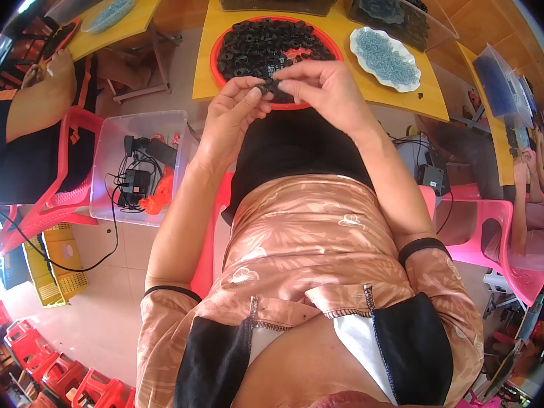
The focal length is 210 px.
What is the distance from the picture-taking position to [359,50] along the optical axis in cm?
32.7

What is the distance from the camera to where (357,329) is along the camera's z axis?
0.495 ft

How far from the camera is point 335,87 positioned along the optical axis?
203 mm

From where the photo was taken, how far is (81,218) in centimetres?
73.2

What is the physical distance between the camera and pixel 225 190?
1.439 ft

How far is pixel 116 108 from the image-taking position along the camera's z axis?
77.5 centimetres

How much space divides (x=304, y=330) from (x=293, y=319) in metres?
0.018

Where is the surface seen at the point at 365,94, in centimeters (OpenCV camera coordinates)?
(18.9, -22.2, 35.6)

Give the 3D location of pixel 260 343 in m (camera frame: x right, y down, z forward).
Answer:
(-0.010, 0.126, 0.161)

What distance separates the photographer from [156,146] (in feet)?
1.831

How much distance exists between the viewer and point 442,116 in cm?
36.8

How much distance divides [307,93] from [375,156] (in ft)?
0.373

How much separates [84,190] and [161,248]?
1.704ft

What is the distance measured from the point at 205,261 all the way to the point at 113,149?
1.677 feet

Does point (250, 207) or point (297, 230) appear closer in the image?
point (297, 230)

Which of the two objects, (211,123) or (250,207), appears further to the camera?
(250,207)

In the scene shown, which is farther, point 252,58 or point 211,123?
point 252,58

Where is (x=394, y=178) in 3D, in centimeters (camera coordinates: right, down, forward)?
(16.5, -3.5, 25.0)

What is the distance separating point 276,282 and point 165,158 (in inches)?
20.43

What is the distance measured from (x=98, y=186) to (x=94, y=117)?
0.231 m

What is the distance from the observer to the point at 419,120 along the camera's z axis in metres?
0.861
